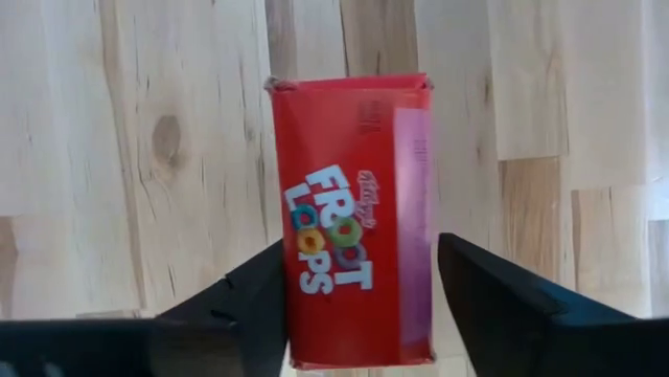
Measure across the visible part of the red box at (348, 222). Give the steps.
Actual size: about 3.4 cm
Endpoints: (283, 224), (427, 220)
Apparent size = sqrt((427 - 283)^2 + (224 - 220)^2) = 144 px
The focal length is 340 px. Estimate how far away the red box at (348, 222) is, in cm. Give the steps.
Depth = focal length * actual size / apparent size = 340 * 3.4 / 144 = 8.0 cm
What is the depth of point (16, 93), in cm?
20.1
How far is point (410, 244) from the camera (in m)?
0.08
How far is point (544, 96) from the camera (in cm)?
20.4
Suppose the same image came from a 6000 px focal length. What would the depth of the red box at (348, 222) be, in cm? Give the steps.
Depth = focal length * actual size / apparent size = 6000 * 3.4 / 144 = 141.7 cm
